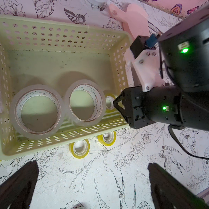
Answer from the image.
Where does the pale yellow-green storage box @ 49,34 sit laterally compared with the fingertips? In cm, please. Reply in plain English.
Answer:
Probably 9.3 cm left.
Tool tip moves 38 cm along its heading. Still short of the pale yellow-green storage box @ 49,34 afterwards? (yes/no)
Answer:
No
